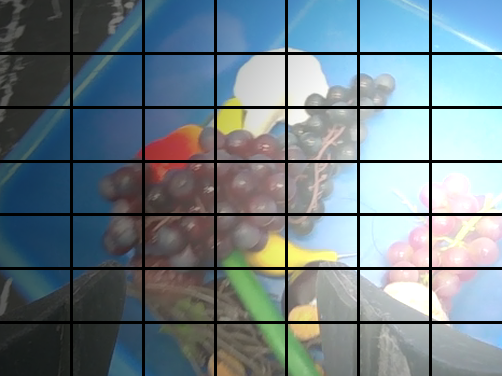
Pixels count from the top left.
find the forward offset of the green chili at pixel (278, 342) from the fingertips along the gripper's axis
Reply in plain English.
Approx. 35 mm.
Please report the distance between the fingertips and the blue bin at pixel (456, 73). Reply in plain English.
That's about 322 mm.
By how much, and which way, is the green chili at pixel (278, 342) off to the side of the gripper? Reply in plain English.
About 28 mm right, I think.
